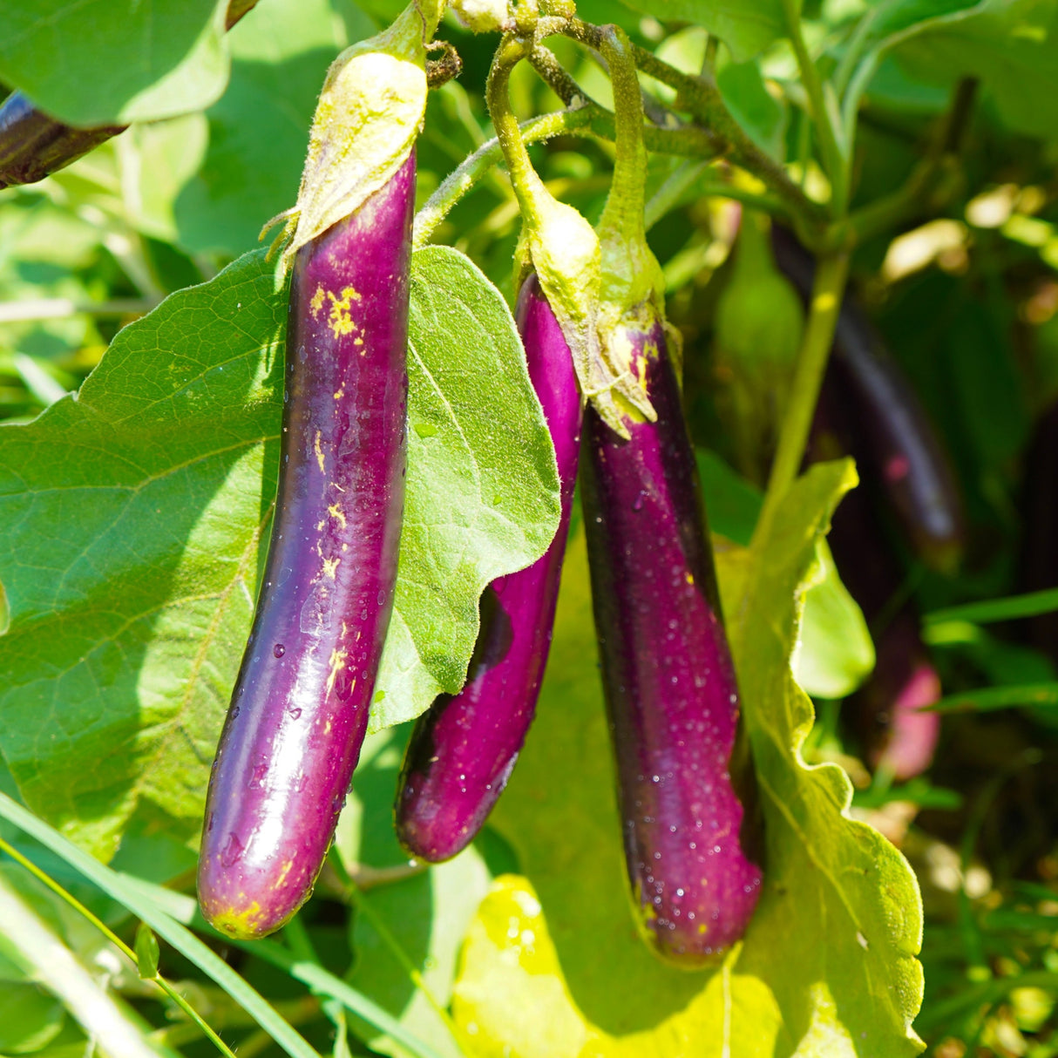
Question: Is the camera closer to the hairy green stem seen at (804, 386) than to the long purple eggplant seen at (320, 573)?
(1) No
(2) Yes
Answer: 1

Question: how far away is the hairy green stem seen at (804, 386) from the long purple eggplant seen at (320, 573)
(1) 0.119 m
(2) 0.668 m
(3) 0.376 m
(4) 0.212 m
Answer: 4

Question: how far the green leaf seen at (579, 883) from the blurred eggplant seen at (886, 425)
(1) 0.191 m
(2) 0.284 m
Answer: 1

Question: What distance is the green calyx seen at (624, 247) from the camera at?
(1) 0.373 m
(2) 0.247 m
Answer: 1

